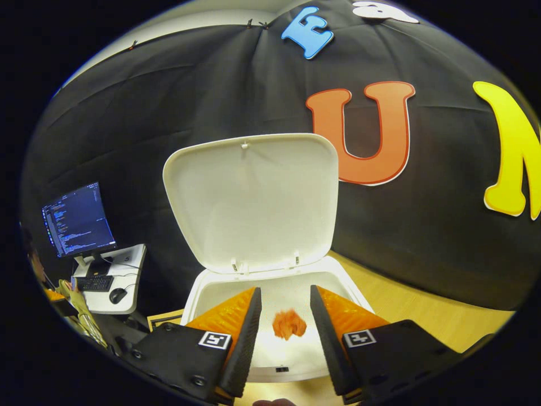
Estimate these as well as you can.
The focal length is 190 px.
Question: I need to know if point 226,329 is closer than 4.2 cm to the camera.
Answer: No

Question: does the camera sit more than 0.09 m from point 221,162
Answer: Yes

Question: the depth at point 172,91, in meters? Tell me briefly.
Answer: The camera sees point 172,91 at a depth of 0.613 m.

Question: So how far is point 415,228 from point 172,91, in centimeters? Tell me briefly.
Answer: The direct distance between point 415,228 and point 172,91 works out to 110.2 cm.

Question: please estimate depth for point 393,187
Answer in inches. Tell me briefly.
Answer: Point 393,187 appears at a camera distance of 13.3 in.

